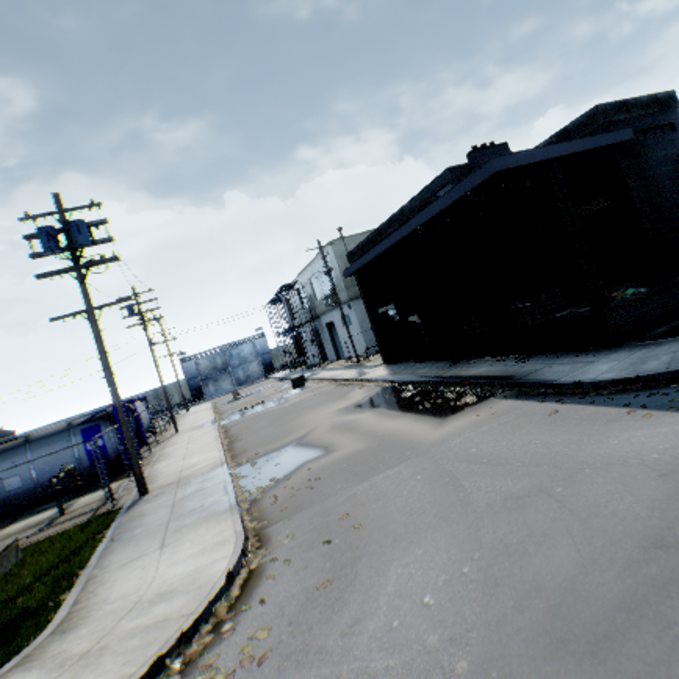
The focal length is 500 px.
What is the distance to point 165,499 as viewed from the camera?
15.1 metres

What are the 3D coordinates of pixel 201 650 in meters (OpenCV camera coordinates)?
(-1.58, 3.62, 6.68)

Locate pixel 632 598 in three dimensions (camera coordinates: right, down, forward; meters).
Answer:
(2.61, 2.27, 4.48)

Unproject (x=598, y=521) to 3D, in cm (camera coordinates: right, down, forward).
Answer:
(303, 210, 583)

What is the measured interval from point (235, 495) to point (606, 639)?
996 centimetres

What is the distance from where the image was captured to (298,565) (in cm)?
794

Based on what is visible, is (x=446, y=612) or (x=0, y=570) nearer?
(x=446, y=612)

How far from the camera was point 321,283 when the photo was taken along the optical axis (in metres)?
47.9

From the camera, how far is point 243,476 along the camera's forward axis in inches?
600

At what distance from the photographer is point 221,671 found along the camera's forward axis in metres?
6.05

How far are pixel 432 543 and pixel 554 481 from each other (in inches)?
78.9

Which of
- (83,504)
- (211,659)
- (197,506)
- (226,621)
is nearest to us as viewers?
(211,659)

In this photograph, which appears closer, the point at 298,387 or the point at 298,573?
the point at 298,573

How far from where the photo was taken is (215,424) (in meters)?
31.0

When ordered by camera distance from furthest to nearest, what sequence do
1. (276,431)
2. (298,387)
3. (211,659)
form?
(298,387) > (276,431) > (211,659)

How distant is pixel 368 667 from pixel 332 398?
2044 cm

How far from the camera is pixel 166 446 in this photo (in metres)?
28.5

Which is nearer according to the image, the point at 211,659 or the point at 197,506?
the point at 211,659

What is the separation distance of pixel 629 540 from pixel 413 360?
2101 centimetres

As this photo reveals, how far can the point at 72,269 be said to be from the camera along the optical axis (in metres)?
16.7

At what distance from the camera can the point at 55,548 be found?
13875 millimetres

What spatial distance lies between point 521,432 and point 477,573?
4578 mm

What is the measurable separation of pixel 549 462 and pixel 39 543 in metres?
14.2
